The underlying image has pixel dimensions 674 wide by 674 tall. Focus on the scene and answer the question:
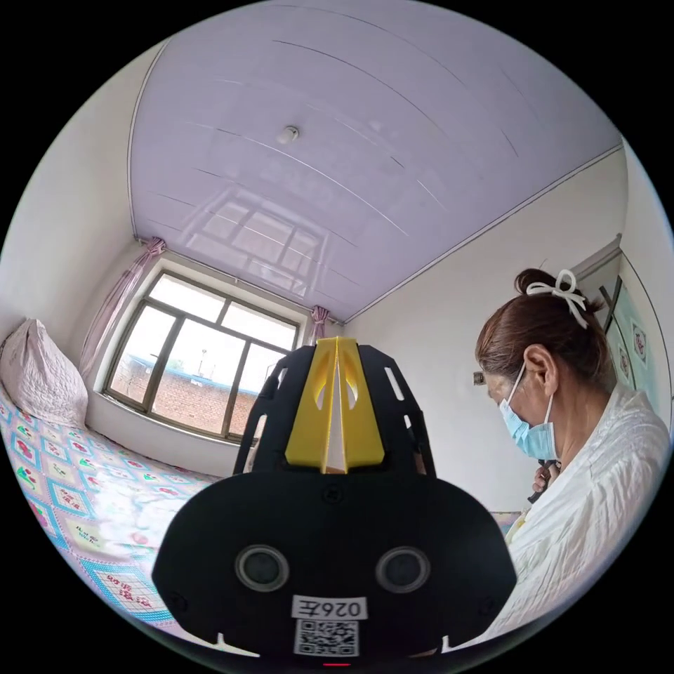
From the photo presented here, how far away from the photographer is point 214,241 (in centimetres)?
187.6

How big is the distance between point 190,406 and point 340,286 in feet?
7.790

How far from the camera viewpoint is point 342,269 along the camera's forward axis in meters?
2.231

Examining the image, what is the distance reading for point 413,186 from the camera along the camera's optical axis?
1243 mm

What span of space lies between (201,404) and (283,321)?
5.350ft

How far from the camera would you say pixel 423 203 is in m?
1.371

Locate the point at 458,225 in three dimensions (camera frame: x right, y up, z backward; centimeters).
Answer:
(112.7, 113.0, -149.5)

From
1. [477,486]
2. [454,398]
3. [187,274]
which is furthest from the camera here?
[187,274]

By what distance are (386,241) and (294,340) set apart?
6.159ft

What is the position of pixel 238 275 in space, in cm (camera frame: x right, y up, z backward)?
(-142.6, 92.8, -239.7)

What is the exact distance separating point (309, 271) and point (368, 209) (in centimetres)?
105.0

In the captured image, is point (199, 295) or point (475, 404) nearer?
point (475, 404)

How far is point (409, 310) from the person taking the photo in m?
2.140

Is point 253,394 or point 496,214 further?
point 253,394

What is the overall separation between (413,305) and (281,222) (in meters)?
1.660

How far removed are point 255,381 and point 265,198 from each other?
6.924 feet

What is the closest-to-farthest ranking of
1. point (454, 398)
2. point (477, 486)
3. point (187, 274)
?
point (477, 486) < point (454, 398) < point (187, 274)

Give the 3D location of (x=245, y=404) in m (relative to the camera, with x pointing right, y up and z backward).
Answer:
(-1.211, -0.763, -2.223)

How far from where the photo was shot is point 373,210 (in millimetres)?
1521

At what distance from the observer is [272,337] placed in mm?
2738

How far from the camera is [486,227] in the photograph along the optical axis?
4.665ft

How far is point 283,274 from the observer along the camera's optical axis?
2.356 m

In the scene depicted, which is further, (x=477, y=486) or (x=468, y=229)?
(x=468, y=229)
